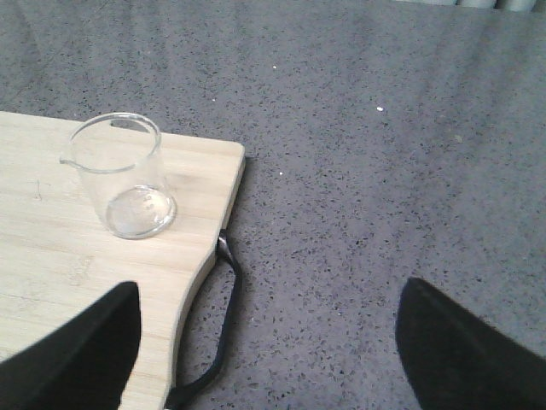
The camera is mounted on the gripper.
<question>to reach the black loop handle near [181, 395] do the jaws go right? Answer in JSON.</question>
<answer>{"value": false}</answer>
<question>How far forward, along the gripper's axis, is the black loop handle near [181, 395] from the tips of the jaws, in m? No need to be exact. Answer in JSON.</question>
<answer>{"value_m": 0.05}</answer>
